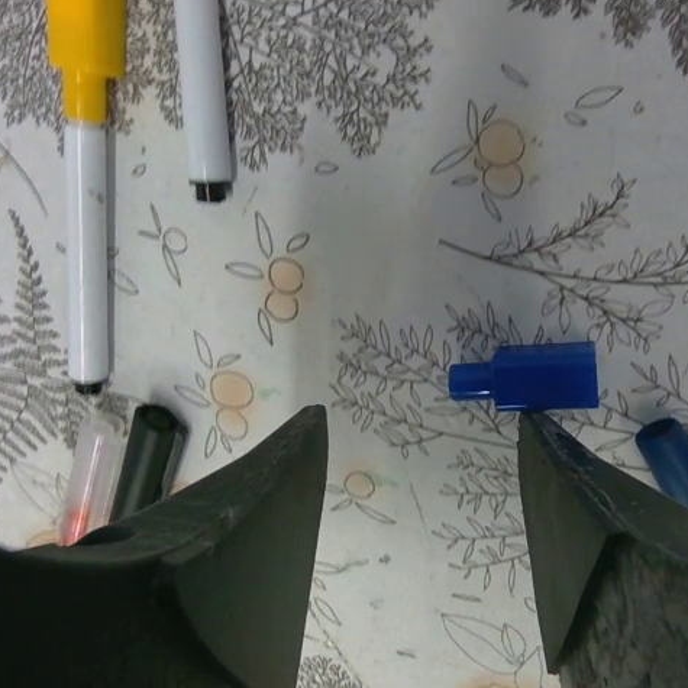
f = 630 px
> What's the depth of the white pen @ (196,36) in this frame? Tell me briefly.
The white pen @ (196,36) appears at a camera distance of 138 mm.
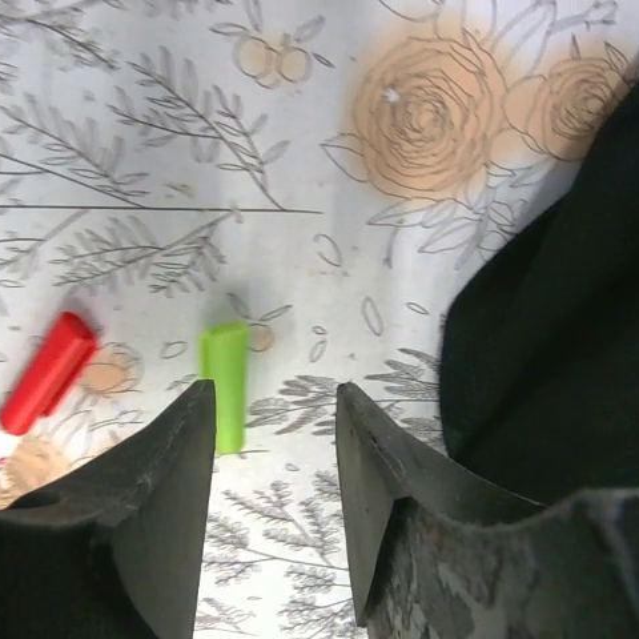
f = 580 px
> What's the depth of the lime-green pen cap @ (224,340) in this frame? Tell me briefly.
The lime-green pen cap @ (224,340) appears at a camera distance of 168 mm.
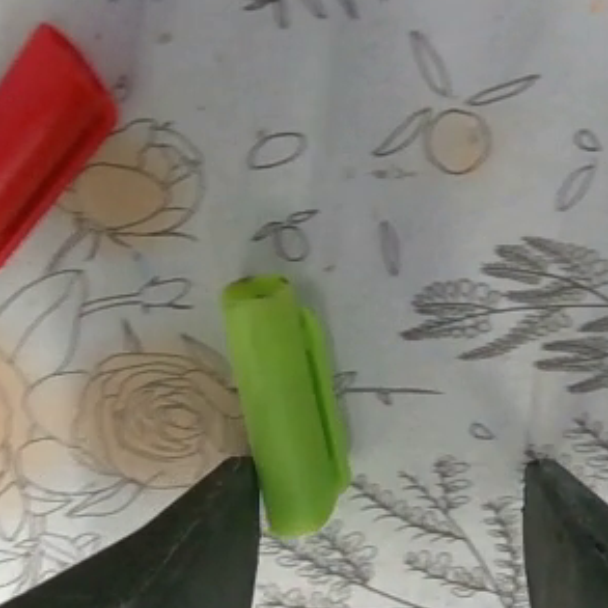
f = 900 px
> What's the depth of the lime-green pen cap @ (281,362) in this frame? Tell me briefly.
The lime-green pen cap @ (281,362) appears at a camera distance of 134 mm.
